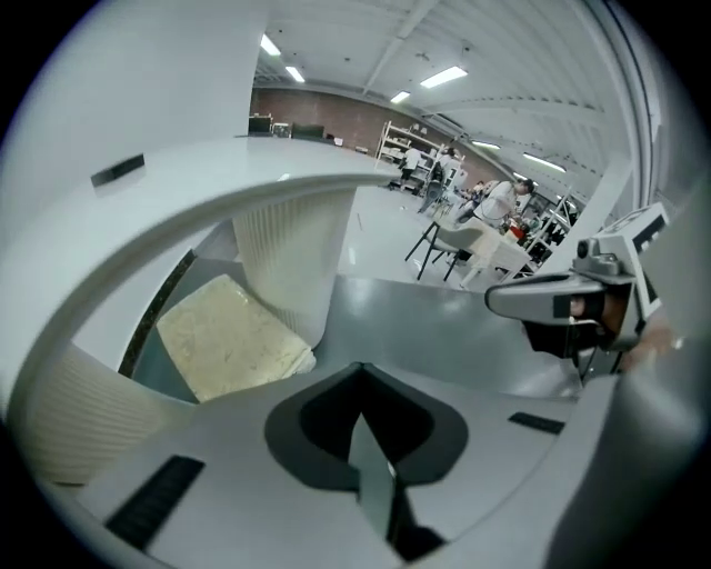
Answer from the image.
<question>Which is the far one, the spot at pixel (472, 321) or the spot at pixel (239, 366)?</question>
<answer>The spot at pixel (472, 321), by depth.</answer>
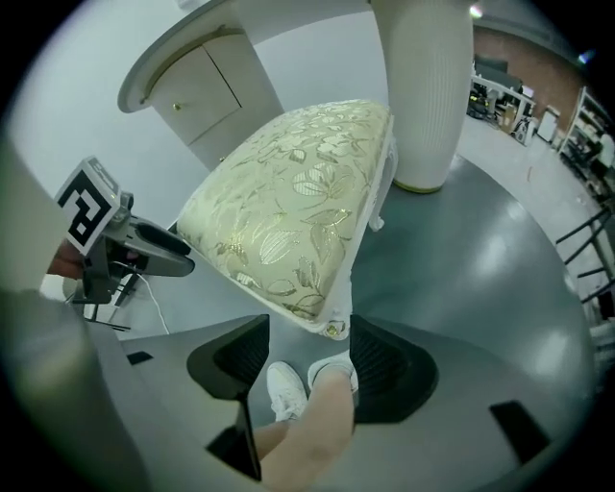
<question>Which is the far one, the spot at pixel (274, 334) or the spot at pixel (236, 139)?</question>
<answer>The spot at pixel (274, 334), by depth.</answer>
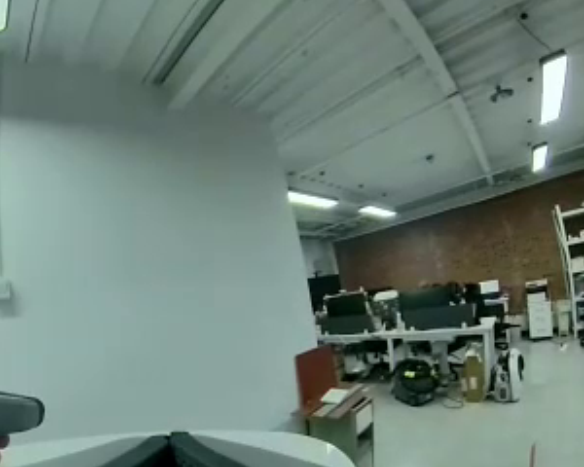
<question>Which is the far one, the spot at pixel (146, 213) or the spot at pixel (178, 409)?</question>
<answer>The spot at pixel (146, 213), by depth.</answer>
